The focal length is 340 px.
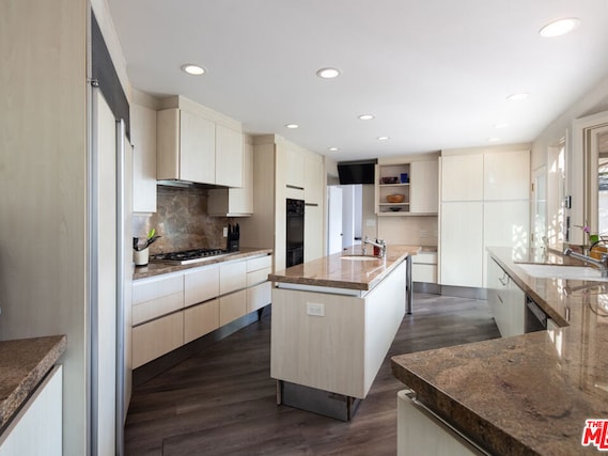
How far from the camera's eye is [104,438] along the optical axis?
135 cm

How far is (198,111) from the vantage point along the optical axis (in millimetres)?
3109

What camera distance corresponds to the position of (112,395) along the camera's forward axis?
4.98ft

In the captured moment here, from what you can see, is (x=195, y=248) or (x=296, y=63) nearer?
(x=296, y=63)

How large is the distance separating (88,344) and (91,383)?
0.48 feet

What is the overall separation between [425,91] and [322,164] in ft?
9.91

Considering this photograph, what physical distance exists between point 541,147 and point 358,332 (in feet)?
12.7

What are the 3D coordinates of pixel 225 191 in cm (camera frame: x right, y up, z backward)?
(-89, 41, -382)

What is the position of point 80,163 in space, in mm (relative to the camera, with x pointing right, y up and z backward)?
(-731, 210, -1078)

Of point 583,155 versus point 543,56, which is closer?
point 543,56

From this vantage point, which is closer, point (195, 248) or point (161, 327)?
point (161, 327)

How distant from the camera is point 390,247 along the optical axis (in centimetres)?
435

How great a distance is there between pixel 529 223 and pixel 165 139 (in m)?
4.89

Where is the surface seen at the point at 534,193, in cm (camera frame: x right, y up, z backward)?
(314, 47, -474)

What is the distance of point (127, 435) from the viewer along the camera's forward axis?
1.89m

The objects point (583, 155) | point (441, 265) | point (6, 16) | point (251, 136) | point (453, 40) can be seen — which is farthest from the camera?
point (441, 265)

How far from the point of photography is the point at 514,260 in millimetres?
2965

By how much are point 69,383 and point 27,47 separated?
1101 mm

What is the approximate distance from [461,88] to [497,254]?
5.54ft

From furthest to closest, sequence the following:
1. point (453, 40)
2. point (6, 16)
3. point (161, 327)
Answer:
point (161, 327)
point (453, 40)
point (6, 16)

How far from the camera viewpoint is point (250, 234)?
4.29 metres

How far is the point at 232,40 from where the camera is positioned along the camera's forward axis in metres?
1.98

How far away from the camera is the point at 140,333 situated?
2.35 metres
